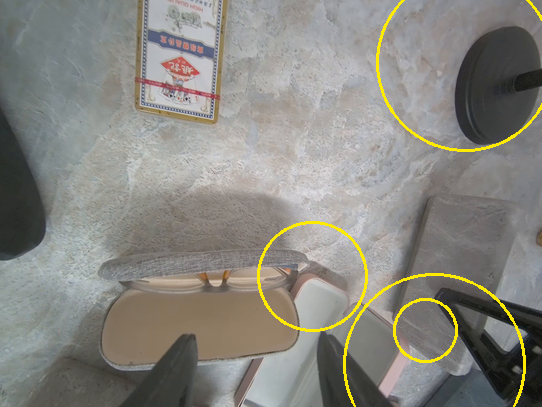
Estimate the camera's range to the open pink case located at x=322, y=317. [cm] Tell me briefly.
The open pink case located at x=322, y=317 sits about 25.2cm away.

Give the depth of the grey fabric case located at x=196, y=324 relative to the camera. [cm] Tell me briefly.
Approximately 18.2cm.

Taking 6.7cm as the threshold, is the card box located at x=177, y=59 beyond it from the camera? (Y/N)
Y

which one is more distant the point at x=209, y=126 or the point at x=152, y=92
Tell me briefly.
Looks like the point at x=209, y=126.

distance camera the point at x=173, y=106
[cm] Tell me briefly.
Looks like 16.6cm.

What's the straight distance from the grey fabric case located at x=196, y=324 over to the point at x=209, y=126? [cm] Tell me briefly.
I'd say 15.6cm.

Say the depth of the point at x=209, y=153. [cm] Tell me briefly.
The point at x=209, y=153 sits about 19.5cm away.

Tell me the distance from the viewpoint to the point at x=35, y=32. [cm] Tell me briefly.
Looks like 14.9cm.

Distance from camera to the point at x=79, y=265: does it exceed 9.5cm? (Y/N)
Y

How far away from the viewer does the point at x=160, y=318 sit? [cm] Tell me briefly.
It's 17.8cm away.

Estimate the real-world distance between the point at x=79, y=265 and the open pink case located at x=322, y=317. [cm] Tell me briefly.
About 23.9cm, straight-line.

